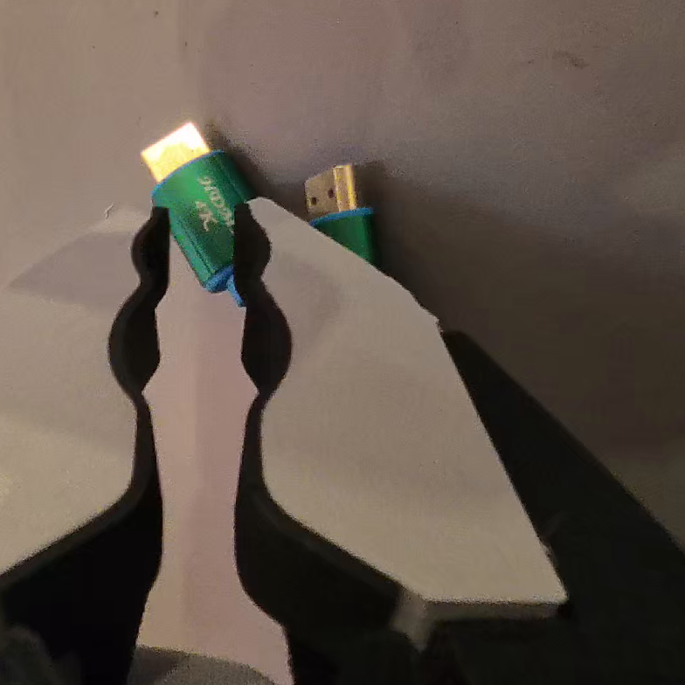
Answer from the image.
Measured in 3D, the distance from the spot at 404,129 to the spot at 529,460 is 0.075 m.
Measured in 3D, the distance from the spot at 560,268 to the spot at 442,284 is 0.020 m.
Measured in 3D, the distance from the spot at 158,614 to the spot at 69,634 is 0.129 m.
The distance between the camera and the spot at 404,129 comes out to 0.135 m.
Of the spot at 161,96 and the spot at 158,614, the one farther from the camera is the spot at 158,614.
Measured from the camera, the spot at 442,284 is 0.138 m away.
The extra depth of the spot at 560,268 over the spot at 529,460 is 0.046 m.
